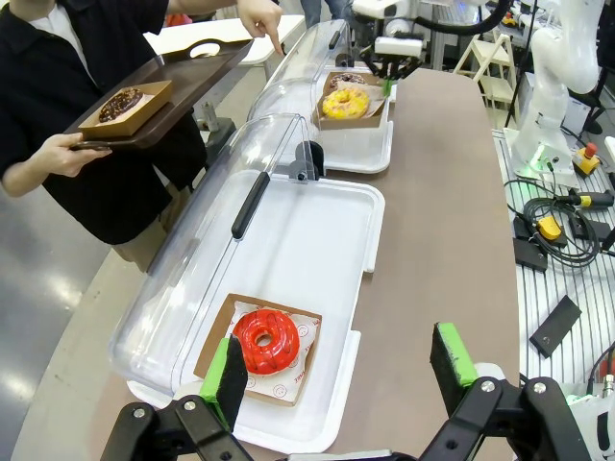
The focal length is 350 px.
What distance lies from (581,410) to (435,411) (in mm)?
280

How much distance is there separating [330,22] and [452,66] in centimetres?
223.8

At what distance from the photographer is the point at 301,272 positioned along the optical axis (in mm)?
540

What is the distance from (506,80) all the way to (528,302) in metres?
1.84

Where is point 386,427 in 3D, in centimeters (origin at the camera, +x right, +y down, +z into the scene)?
(10.3, 24.7, 39.3)

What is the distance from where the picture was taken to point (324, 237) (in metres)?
0.58

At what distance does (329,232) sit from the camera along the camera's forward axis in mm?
583

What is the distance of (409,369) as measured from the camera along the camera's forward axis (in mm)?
439

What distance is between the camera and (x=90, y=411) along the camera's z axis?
1.18 meters

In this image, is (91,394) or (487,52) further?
(487,52)

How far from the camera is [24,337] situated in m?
1.41

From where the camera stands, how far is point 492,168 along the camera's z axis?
667 mm

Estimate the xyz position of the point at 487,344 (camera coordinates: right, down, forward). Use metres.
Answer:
(0.264, 0.160, 0.446)

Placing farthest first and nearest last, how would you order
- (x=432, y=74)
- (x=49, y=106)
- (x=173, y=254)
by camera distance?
1. (x=432, y=74)
2. (x=49, y=106)
3. (x=173, y=254)

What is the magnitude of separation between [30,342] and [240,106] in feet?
6.99

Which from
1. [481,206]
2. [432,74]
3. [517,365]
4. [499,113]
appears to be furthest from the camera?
[499,113]

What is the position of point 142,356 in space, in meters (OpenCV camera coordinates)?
(-0.160, 0.119, 0.303)

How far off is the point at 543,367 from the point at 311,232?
20.52 inches

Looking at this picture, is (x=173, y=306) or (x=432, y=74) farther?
(x=432, y=74)

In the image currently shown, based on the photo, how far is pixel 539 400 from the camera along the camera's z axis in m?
0.07

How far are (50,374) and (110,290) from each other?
0.56 meters

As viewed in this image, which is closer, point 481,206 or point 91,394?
point 481,206

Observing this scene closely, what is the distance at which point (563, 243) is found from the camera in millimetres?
679
